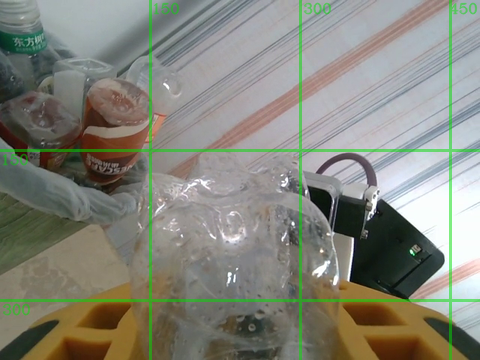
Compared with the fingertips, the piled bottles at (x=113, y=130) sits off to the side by 4.2 in to the left.
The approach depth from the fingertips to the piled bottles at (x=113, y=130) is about 6.6 in.
